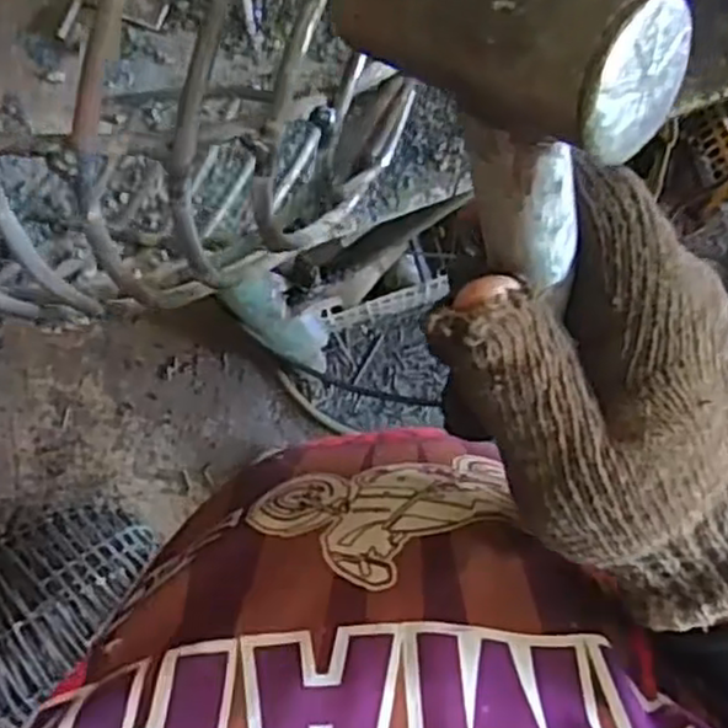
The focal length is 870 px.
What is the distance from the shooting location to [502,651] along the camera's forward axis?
0.930ft

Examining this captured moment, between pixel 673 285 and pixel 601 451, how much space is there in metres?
0.046

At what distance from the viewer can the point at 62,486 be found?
136.0 centimetres

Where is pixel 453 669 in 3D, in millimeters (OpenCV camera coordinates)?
(29, 97, 275)

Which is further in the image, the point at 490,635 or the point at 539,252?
the point at 490,635

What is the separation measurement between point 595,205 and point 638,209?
0.011 metres

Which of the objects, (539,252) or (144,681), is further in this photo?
(144,681)

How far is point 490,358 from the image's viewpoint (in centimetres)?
21.4

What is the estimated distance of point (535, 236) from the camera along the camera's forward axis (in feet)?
0.675

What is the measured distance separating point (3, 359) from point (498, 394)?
1.302 meters

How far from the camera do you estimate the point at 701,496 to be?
0.759 ft

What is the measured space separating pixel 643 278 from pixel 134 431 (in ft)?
4.027

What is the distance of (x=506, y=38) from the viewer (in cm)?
15.4

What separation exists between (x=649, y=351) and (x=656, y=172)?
103.4 cm

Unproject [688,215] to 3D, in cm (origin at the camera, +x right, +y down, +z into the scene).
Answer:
(48.6, -22.1, 126.1)

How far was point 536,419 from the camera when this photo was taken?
0.719ft

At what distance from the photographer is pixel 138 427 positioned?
1363 mm

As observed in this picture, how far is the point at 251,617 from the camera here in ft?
0.969

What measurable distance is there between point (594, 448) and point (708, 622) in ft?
0.254

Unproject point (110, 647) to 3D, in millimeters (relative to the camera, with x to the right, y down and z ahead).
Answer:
(-85, 97, 305)
